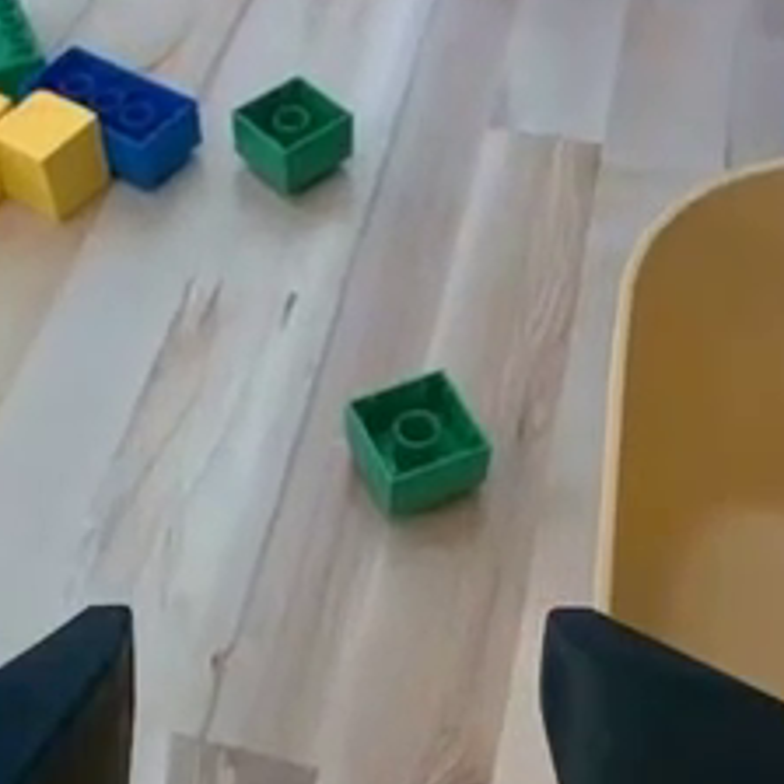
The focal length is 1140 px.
From where the picture was taken, the green block at pixel [411, 428] is about 33.1 centimetres away.
Width-wise, the green block at pixel [411, 428] comes in at 3.6 centimetres.
From the viewpoint of this photo, the blue block at pixel [145, 113] is 41.9 centimetres away.
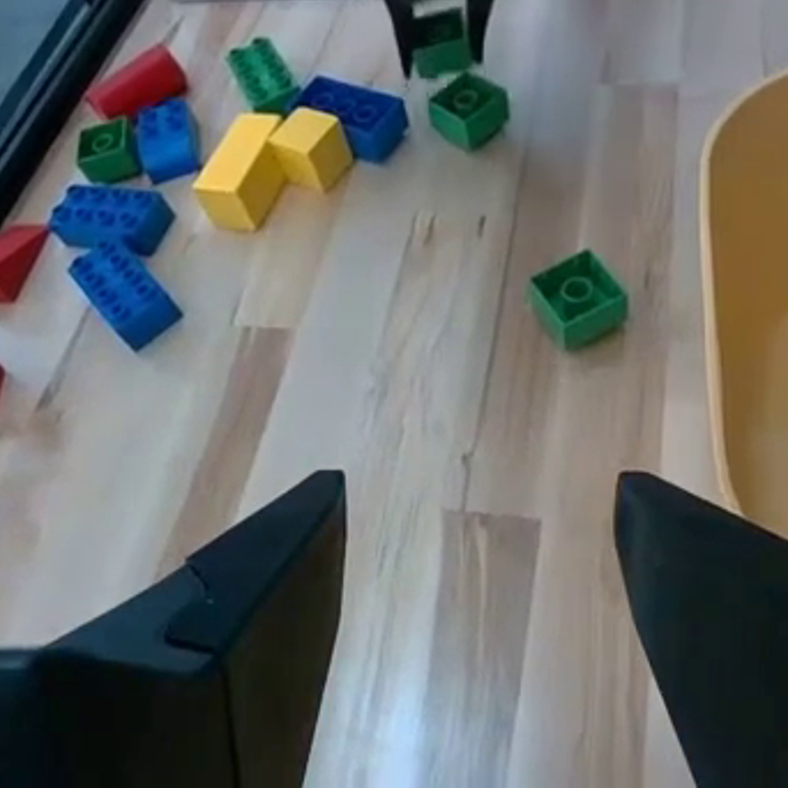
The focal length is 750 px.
From where the picture was taken, the green block at pixel [577, 296] is about 32.9 centimetres away.
Width-wise, the blue block at pixel [125, 293] comes in at 3.1 centimetres.
From the viewpoint of this photo, the blue block at pixel [125, 293] is 38.1 centimetres away.
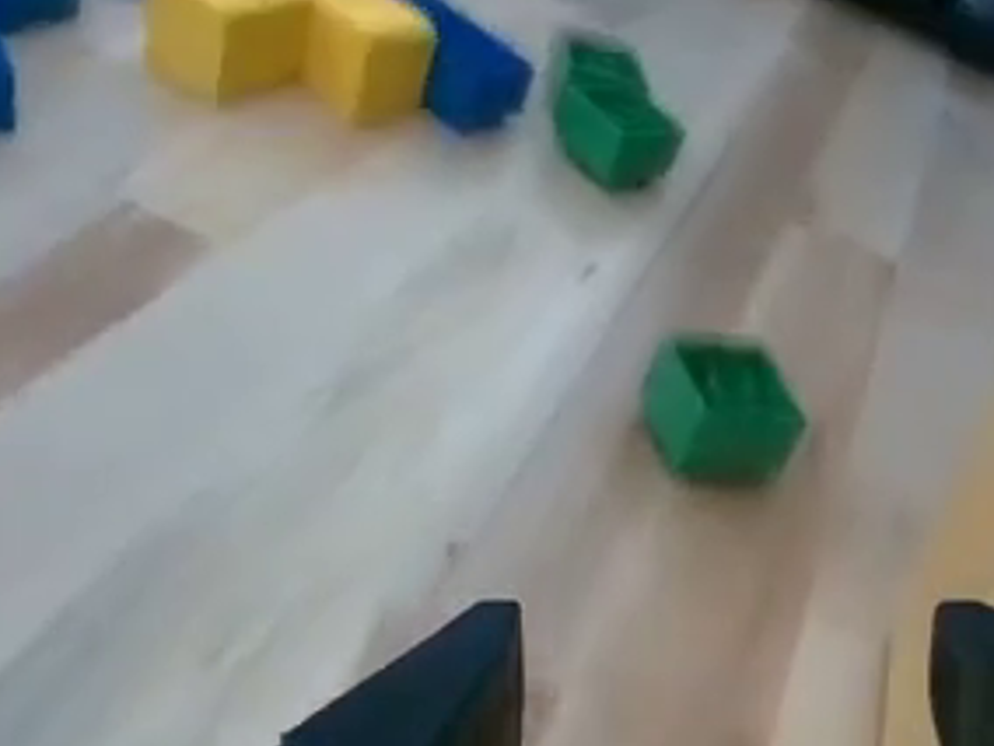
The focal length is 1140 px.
From where the picture was taken, the green block at pixel [722, 411] is about 28.0 centimetres away.
